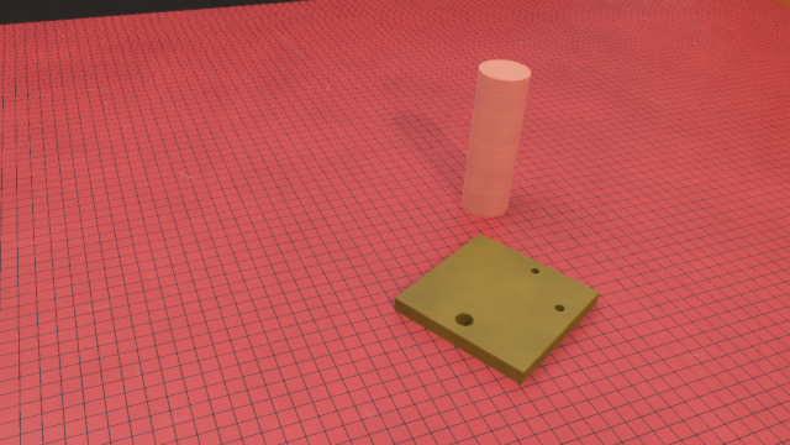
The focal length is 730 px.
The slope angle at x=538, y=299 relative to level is 0°.
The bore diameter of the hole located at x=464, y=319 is 9 mm.
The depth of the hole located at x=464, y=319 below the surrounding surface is 7 mm.
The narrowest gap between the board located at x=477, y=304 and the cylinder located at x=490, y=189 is 29 mm.
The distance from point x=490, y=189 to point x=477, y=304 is 90 mm.
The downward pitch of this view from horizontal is 35°.
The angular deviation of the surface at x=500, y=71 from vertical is 90°.
